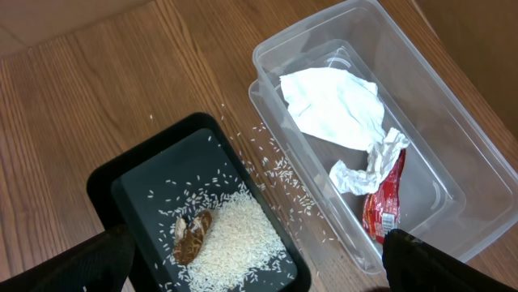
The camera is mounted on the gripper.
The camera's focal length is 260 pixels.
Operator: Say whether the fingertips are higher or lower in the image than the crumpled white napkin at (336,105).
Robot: In the image, the fingertips appear lower than the crumpled white napkin at (336,105).
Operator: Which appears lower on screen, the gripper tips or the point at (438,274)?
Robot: The point at (438,274) is lower in the picture.
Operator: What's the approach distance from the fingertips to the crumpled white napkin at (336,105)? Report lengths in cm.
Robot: The crumpled white napkin at (336,105) is 30.8 cm ahead.
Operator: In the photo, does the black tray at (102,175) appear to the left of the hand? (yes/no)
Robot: Yes.
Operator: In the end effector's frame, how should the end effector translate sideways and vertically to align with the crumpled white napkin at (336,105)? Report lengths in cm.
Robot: To center the crumpled white napkin at (336,105) on the tool axis, the gripper moves 11.3 cm to the right and 4.5 cm down.
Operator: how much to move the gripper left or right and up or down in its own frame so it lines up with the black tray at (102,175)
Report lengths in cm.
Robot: The sideways and vertical offset from the gripper's axis to the black tray at (102,175) is 21.4 cm to the left and 11.9 cm down.
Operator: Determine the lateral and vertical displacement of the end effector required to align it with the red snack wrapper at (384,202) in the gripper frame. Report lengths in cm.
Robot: The alignment correction needed for the red snack wrapper at (384,202) in gripper coordinates is 17.2 cm to the right and 15.4 cm down.
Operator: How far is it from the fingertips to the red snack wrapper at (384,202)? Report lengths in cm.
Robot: Close to 31.9 cm.
